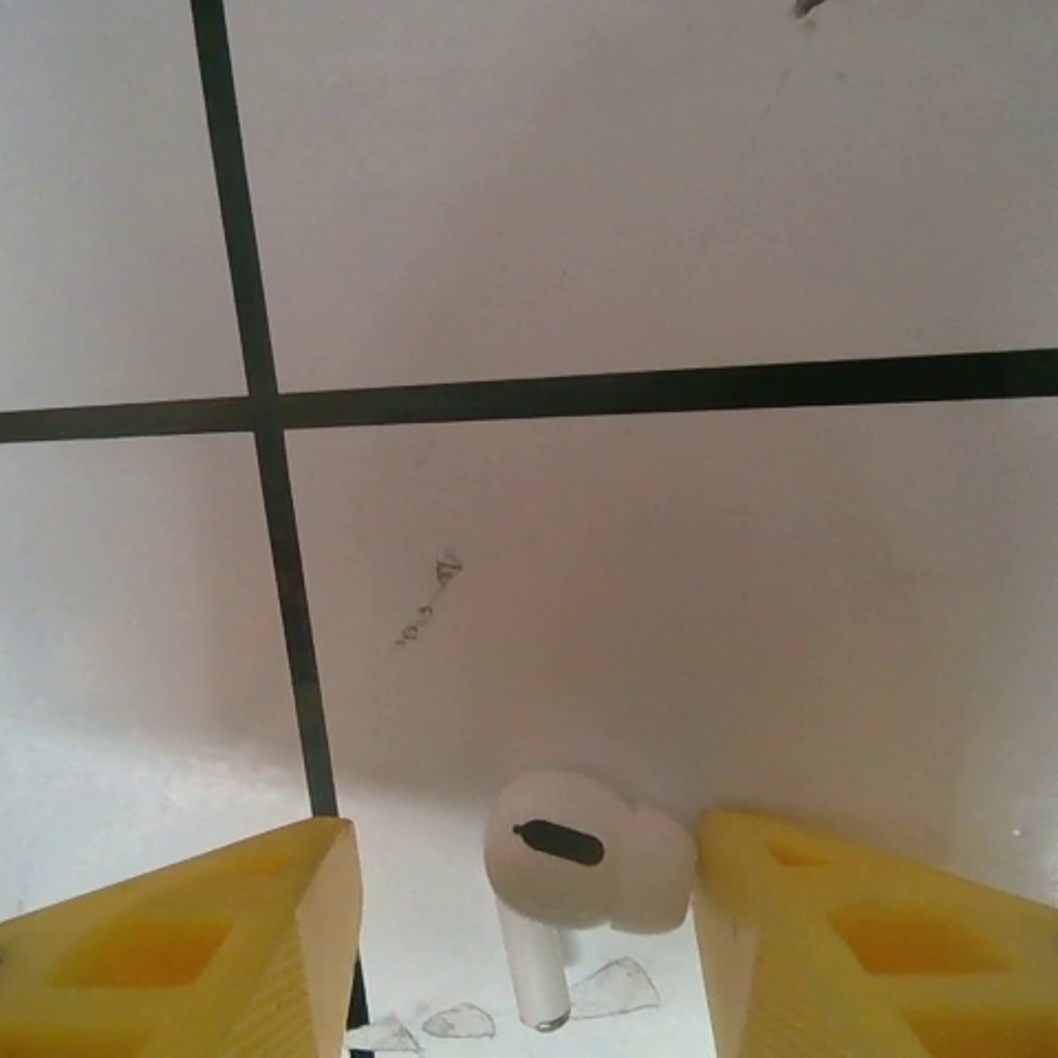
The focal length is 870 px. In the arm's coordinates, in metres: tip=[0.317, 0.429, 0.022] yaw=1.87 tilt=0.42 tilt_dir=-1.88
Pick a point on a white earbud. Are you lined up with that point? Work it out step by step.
White earbud: at (578, 860)
Where the gripper would land: (525, 859)
Error right in the picture ≈ 0.008 m
Error up in the picture ≈ 0.004 m
Picture right, in the arm's axes = (cos(yaw), sin(yaw)) = (cos(1.87), sin(1.87)) = (-0.295, 0.956)
Picture up, in the arm's axes = (-sin(yaw), cos(yaw)) = (-0.956, -0.295)
Move = error right * picture right + error up * picture up = 0.008 * (-0.295, 0.956) + 0.004 * (-0.956, -0.295) = (-0.006, 0.006) m
New position = tip + move = (0.317, 0.429) + (-0.006, 0.006) = (0.311, 0.435) m
Length of the move = sqrt((-0.006)^2 + 0.006^2) = 0.008 m
Lined up (within 0.02 m)? 0.008 < 0.02, so yes
